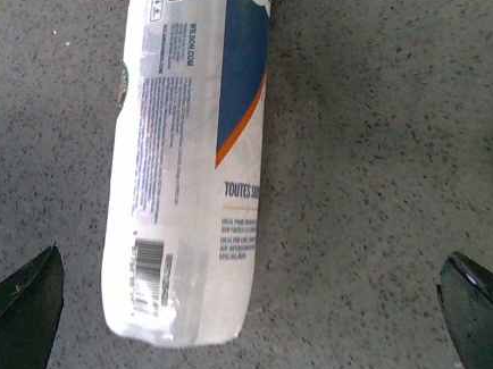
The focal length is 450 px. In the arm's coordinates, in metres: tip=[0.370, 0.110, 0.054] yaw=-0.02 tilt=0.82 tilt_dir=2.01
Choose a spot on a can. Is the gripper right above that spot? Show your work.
Can: at (195, 110)
Going straight down, the gripper lands at: (342, 254)
Offset right in the picture ~ -0.048 m
Offset up in the picture ~ 0.062 m
Picture right, in the arm's axes = (cos(yaw), sin(yaw)) = (cos(-0.02), sin(-0.02)) = (1.000, -0.020)
Picture up, in the arm's axes = (-sin(yaw), cos(yaw)) = (0.020, 1.000)
Move = offset right * picture right + offset up * picture up = -0.048 * (1.000, -0.020) + 0.062 * (0.020, 1.000) = (-0.047, 0.063) m
Target = tip + move = (0.370, 0.110) + (-0.047, 0.063) = (0.323, 0.173) m
Length of the move = sqrt((-0.047)**2 + 0.063**2) = 0.079 m
Lined up (within 0.02 m)? 0.079 >= 0.02, so no
